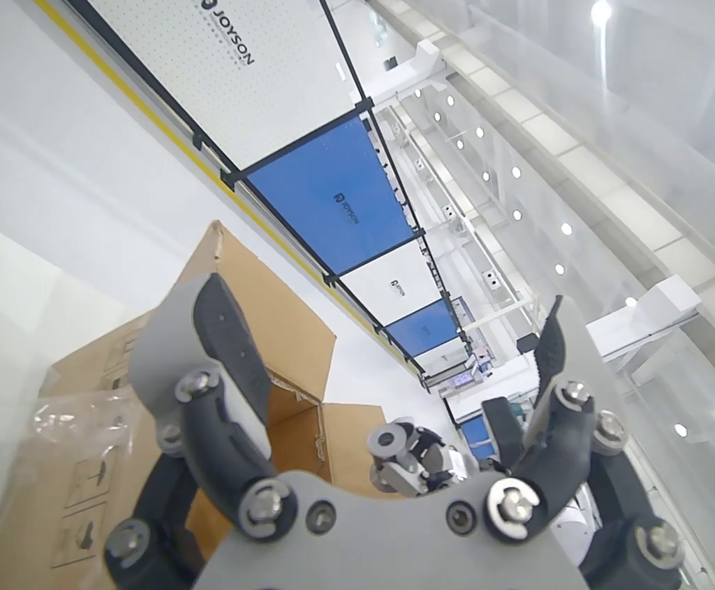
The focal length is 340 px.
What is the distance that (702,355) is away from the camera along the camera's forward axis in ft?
18.803

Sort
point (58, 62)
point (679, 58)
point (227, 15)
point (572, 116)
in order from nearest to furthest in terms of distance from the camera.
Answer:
point (58, 62) < point (227, 15) < point (679, 58) < point (572, 116)

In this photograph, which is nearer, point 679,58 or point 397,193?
point 397,193

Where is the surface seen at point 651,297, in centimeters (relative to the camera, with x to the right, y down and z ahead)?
(565.1, 7.0, 576.2)

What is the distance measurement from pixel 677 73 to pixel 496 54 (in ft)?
17.391

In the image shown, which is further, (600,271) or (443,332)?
(600,271)

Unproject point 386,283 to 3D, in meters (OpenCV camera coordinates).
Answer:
(0.345, -0.142, 3.883)

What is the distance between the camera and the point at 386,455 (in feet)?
1.192

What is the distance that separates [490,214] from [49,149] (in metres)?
10.542

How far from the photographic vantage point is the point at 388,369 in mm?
4400

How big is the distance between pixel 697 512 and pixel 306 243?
34.417 feet

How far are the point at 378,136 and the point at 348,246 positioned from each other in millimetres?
1119

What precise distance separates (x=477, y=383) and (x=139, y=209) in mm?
7333

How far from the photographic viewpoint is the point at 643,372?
7.468 metres

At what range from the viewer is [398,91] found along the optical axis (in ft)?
31.848

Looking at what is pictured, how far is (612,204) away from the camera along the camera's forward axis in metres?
6.717

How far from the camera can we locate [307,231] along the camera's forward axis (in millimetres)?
3006

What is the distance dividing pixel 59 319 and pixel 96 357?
129 millimetres

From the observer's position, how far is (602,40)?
5.887 metres

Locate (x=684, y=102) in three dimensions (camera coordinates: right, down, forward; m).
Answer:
(5.964, -3.534, 5.046)

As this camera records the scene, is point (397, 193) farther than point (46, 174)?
Yes

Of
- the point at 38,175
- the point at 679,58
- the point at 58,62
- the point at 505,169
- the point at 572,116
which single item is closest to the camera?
the point at 38,175

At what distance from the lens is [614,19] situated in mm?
5481
